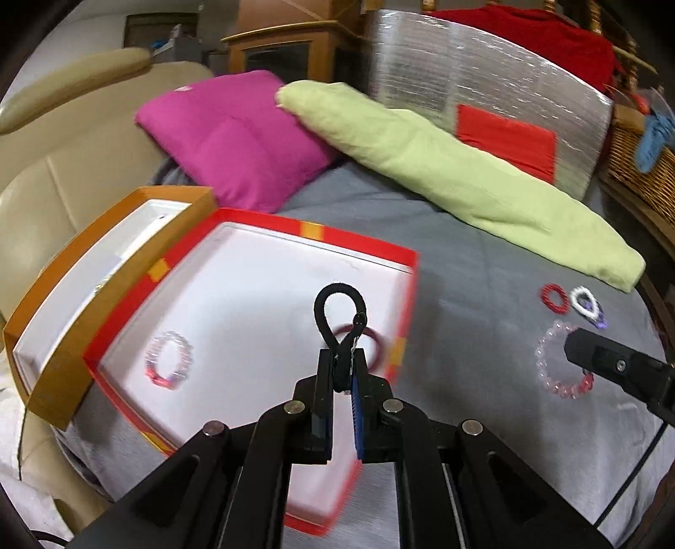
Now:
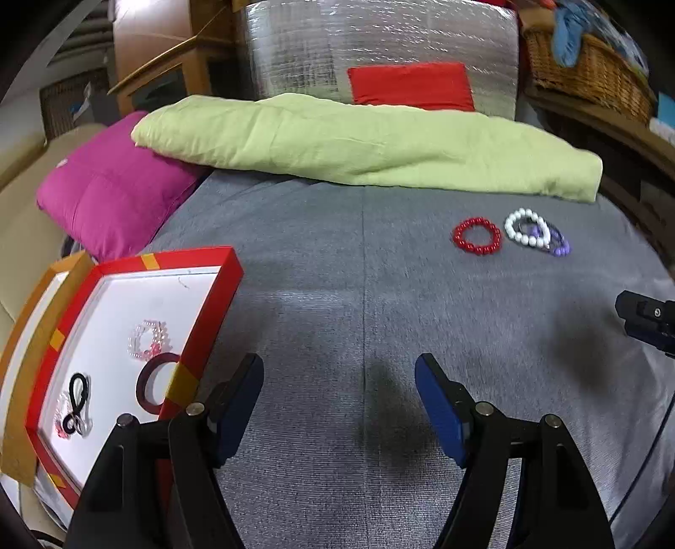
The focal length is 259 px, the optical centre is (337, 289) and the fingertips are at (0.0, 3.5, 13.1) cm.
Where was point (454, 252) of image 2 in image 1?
[541, 305]
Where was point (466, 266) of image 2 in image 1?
[547, 317]
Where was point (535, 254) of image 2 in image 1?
[585, 322]
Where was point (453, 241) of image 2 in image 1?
[541, 297]
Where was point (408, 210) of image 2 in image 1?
[512, 263]
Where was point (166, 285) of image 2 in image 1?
[326, 258]
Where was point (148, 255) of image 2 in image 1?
[314, 224]
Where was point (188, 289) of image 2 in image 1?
[359, 272]
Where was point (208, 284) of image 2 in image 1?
[391, 276]
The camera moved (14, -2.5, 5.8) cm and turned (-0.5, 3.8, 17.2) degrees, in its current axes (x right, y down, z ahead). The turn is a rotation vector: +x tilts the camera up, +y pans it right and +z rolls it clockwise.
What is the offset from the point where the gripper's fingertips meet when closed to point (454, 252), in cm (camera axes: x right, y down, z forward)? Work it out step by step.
Same point in image 1: (541, 305)
Lens distortion: too large to triangulate
Depth by eye: about 23.1 cm
Right of the camera: about 11.4 cm
Down from the camera: about -3.5 cm
From the fingertips = (right, down, depth) - fingertips = (11.4, -3.5, 23.1) - (0.0, 3.5, 13.1) = (11.4, -7.0, 10.0) cm
Would the fingertips close on that exact spot? no
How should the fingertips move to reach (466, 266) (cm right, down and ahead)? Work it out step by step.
Same point in image 1: (547, 317)
Lens distortion: too large to triangulate
Depth by eye: about 21.7 cm
Right of the camera: about 11.9 cm
Down from the camera: about -2.1 cm
From the fingertips = (right, down, depth) - fingertips = (11.9, -2.1, 21.7) - (0.0, 3.5, 13.1) = (11.9, -5.6, 8.6) cm
Would the fingertips close on that exact spot? no
